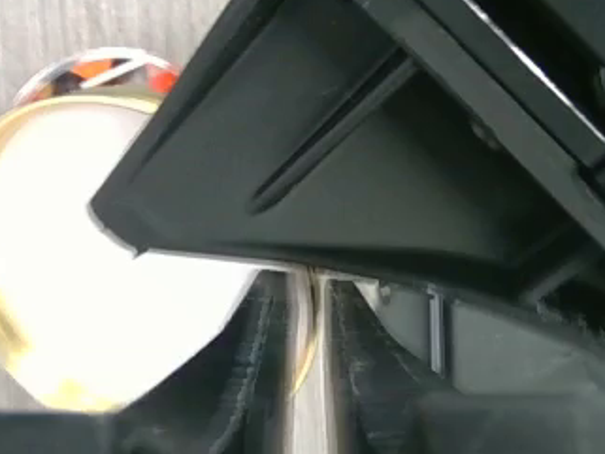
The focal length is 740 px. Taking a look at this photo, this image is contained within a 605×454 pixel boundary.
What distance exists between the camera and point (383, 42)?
10.8 cm

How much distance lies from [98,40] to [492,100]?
0.248m

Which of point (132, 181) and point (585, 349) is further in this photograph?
point (132, 181)

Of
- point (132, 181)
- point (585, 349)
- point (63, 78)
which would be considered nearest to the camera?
point (585, 349)

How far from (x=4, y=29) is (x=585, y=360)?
12.98 inches

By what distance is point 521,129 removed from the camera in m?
0.095

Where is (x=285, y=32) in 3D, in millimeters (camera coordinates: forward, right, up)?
(111, -3, 29)

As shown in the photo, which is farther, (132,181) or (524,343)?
(524,343)

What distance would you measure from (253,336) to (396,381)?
0.027 m

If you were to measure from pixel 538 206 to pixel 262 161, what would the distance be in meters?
0.046

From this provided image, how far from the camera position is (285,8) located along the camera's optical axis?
0.109 m

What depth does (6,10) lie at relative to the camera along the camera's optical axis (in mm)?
296

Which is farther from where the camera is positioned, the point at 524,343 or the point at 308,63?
the point at 524,343

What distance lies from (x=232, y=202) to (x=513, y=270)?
0.050 meters

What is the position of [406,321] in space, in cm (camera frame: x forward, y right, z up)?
(38.0, 5.3, -4.8)

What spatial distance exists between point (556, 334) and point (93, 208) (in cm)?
8.5

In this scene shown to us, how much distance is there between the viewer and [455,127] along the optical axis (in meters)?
0.112

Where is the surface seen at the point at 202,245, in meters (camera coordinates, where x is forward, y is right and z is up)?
(0.138, -0.018, -0.003)

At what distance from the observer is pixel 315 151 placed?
4.75 inches

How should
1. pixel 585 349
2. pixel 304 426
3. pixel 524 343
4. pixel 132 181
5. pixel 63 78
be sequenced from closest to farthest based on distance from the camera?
pixel 585 349 → pixel 132 181 → pixel 63 78 → pixel 304 426 → pixel 524 343

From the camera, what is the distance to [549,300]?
0.115m

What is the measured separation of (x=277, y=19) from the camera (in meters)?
0.110

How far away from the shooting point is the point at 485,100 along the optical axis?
0.094 metres
